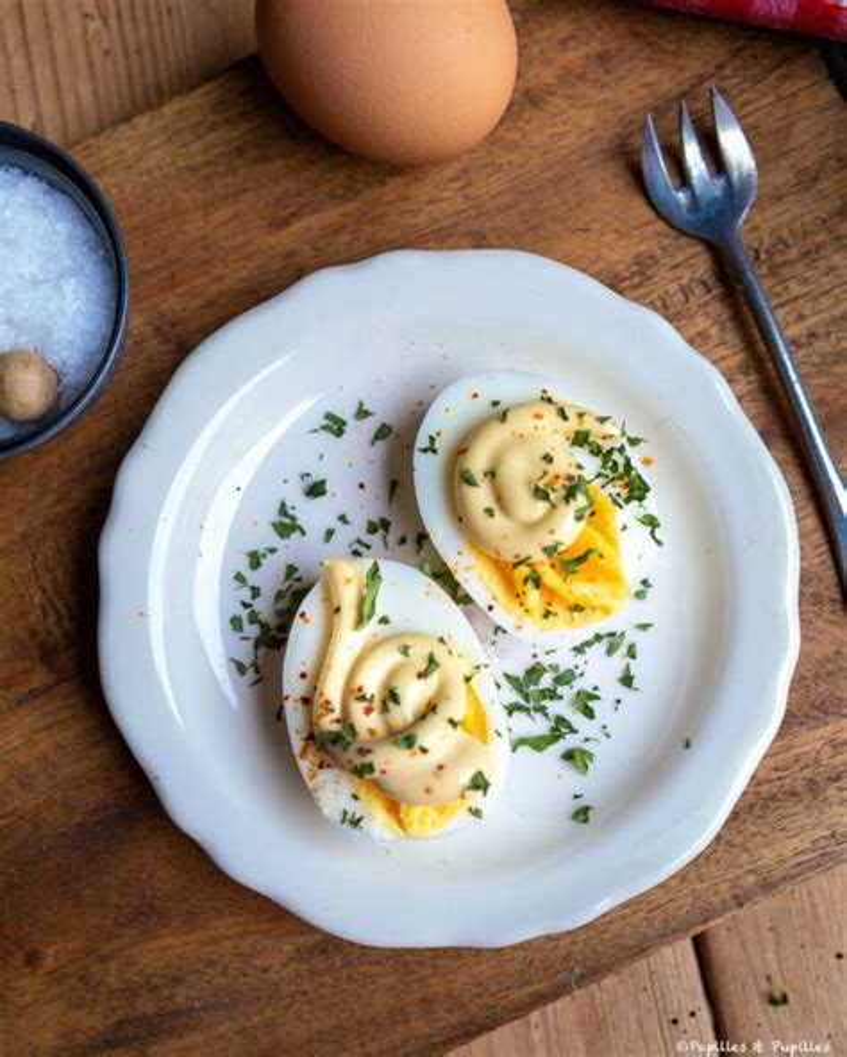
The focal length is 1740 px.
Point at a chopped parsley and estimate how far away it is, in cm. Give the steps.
Location: (370, 595)
Edges: (360, 629), (376, 563)
Size in pixels = √((376 - 360)² + (629 - 563)²) = 68 px
Physical size ≈ 1.5 cm
Depth = focal length × physical size / size in pixels = 1740 × 1.5 / 68 = 38.4 cm
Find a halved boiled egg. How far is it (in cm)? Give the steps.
Location: (390, 702)
Edges: (343, 559), (433, 834)
Size in pixels = √((433 - 343)² + (834 - 559)²) = 289 px
Physical size ≈ 6.5 cm
Depth = focal length × physical size / size in pixels = 1740 × 6.5 / 289 = 39.1 cm
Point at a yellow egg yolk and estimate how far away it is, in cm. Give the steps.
Location: (565, 577)
Edges: (499, 604), (619, 552)
Size in pixels = √((619 - 499)² + (604 - 552)²) = 131 px
Physical size ≈ 3.0 cm
Depth = focal length × physical size / size in pixels = 1740 × 3.0 / 131 = 39.8 cm
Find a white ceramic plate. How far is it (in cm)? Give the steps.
Location: (267, 454)
Edges: (149, 422), (749, 775)
Size in pixels = √((749 - 149)² + (775 - 422)²) = 696 px
Physical size ≈ 16.5 cm
Depth = focal length × physical size / size in pixels = 1740 × 16.5 / 696 = 41.2 cm
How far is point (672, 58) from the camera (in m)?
0.428
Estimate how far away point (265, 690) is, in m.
0.414
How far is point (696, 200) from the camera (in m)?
0.421
